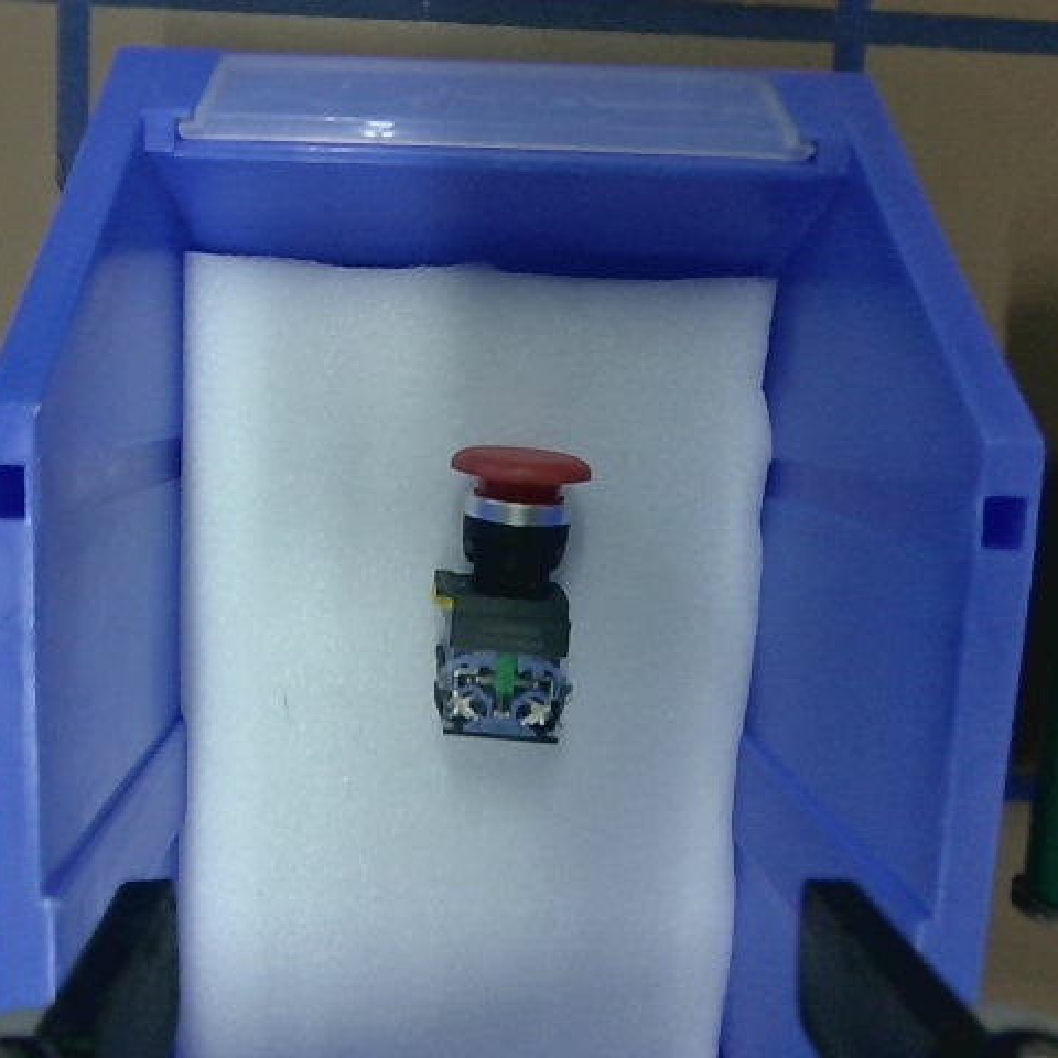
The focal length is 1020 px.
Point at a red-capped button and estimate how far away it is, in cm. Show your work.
Position in the image: (516, 474)
Edges: (458, 470), (588, 480)
Span in the image = √((588 − 458)² + (480 − 470)²) = 130 px
Actual span ≈ 3.4 cm
Distance = focal length × actual span ÷ span in the image = 1020 × 3.4 ÷ 130 = 26.7 cm
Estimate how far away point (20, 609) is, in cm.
19.7
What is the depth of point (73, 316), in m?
0.210
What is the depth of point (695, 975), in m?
0.321
